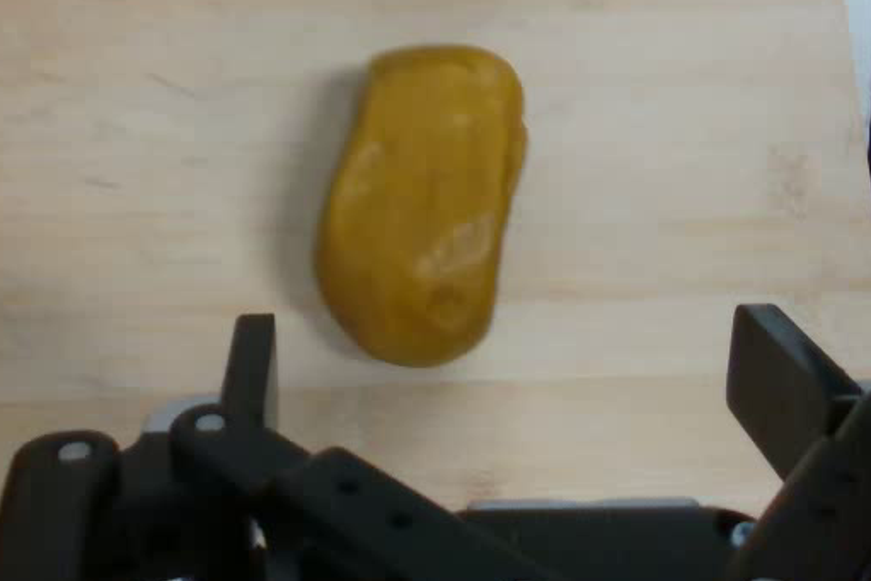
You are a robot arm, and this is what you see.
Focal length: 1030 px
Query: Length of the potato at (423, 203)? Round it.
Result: 9 cm.
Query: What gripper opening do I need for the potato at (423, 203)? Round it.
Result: 5 cm.
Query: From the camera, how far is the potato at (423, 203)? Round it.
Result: 28 cm.
